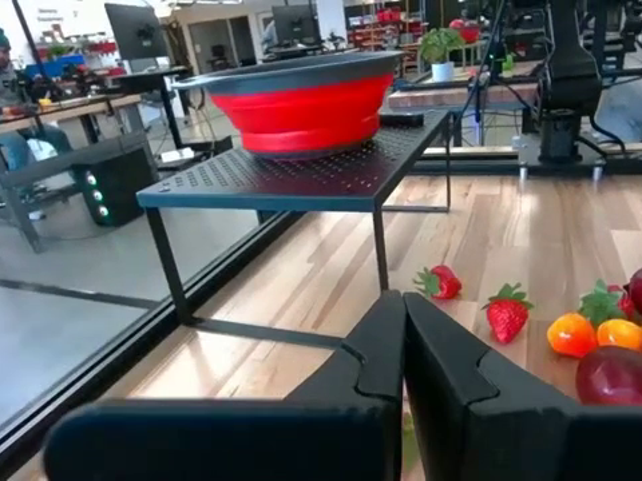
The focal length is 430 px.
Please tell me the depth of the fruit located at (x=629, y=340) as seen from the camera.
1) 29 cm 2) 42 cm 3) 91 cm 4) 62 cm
1
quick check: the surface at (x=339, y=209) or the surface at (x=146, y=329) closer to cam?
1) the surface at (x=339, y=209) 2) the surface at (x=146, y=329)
1
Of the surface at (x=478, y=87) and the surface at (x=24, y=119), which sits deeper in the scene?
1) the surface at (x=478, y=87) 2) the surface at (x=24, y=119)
2
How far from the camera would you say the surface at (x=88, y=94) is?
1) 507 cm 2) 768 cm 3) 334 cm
3
